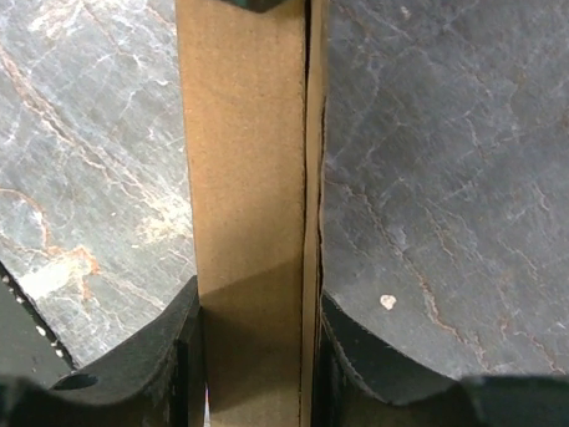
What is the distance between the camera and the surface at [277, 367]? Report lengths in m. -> 0.115 m
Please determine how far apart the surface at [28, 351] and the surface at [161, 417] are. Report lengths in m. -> 0.199 m
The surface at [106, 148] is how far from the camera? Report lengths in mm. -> 191 mm
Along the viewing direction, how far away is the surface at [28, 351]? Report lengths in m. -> 0.231 m
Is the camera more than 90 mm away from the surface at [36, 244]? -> yes
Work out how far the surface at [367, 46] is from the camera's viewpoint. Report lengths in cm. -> 17.1 cm
